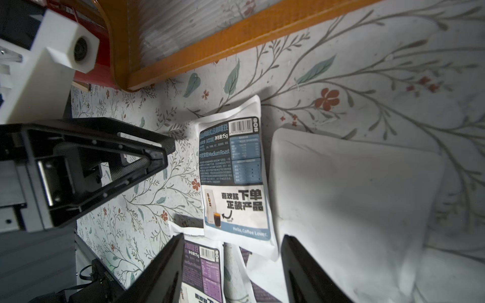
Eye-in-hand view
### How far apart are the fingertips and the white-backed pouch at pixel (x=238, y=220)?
roughly 63 mm

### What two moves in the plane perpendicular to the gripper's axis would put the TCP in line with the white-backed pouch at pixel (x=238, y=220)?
right by 2 mm, then down by 38 mm

